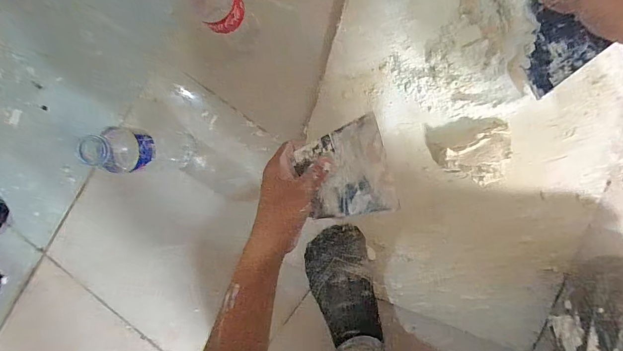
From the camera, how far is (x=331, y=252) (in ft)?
1.537

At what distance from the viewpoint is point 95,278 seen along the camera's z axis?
592 millimetres

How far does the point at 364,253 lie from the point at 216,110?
306 mm

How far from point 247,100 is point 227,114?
0.126ft

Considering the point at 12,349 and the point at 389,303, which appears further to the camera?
the point at 12,349

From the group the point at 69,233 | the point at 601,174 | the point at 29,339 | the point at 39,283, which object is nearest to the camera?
the point at 601,174

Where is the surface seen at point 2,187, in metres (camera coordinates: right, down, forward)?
(-0.514, 0.019, 0.550)

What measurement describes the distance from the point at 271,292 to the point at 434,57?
0.353 m

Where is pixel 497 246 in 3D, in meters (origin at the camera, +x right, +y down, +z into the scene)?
(0.256, 0.098, 0.456)

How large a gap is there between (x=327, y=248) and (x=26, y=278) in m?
0.562

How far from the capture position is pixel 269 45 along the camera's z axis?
18.86 inches

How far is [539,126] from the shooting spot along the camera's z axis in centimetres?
42.4

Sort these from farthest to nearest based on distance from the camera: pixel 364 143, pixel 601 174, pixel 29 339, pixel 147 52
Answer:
1. pixel 29 339
2. pixel 147 52
3. pixel 601 174
4. pixel 364 143

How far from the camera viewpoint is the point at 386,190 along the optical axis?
1.224 feet

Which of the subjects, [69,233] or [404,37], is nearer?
[404,37]

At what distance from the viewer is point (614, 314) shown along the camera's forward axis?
33.4 centimetres

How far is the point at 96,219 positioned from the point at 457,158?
23.29 inches

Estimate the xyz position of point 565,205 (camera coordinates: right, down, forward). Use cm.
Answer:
(32.8, 3.8, 42.8)

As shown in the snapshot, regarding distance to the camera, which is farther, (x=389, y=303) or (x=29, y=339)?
(x=29, y=339)

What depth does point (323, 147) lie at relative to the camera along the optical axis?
369 millimetres

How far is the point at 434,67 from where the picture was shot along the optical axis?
1.427 feet

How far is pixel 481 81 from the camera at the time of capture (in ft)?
1.419

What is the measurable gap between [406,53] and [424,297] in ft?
1.127
